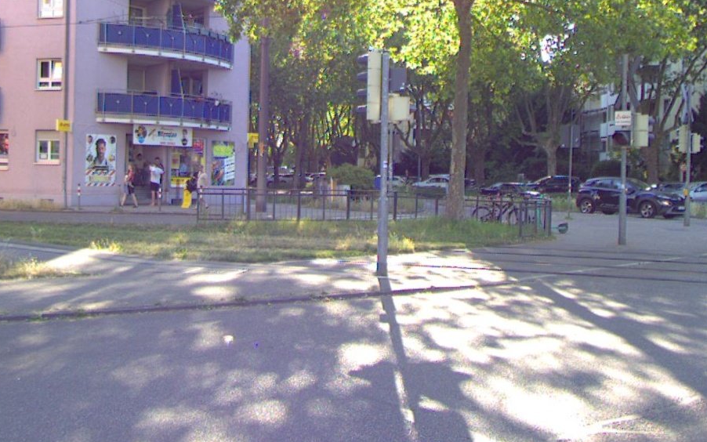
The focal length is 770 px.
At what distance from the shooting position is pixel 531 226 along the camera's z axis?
20232mm

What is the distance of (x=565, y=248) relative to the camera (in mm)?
16729

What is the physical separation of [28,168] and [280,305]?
2399 cm

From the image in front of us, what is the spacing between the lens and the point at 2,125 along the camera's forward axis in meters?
30.0

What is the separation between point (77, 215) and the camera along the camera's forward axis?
70.8ft

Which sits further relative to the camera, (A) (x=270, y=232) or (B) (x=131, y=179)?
(B) (x=131, y=179)

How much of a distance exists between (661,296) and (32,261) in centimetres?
914

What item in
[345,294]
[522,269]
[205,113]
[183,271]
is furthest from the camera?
[205,113]

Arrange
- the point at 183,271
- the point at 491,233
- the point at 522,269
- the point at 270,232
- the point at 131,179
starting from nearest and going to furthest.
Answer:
the point at 183,271
the point at 522,269
the point at 270,232
the point at 491,233
the point at 131,179

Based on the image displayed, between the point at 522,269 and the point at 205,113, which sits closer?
the point at 522,269

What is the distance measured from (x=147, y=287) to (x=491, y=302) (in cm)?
435

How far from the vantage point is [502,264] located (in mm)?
13534

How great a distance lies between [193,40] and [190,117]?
10.4 ft

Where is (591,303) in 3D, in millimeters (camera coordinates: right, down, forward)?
(2875, 956, 9815)

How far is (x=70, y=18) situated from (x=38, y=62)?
7.43 feet

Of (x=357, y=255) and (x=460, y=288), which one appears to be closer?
(x=460, y=288)

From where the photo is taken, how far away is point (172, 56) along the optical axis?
3279cm

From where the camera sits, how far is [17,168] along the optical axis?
97.9 ft

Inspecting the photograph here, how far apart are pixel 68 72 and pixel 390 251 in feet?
64.2

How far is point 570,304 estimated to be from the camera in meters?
9.79

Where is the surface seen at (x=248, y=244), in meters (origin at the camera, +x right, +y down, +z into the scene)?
(-2.05, 0.43, 14.90)

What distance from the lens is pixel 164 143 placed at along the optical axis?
3270cm

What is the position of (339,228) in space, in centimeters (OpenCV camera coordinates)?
(-38, 18, 1974)
